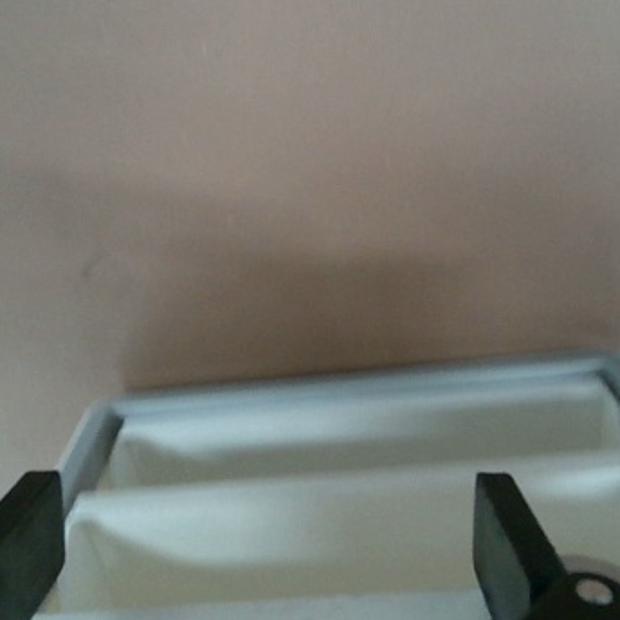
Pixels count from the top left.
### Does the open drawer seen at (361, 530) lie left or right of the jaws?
right

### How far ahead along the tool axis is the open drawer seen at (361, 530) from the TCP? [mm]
approximately 125 millimeters

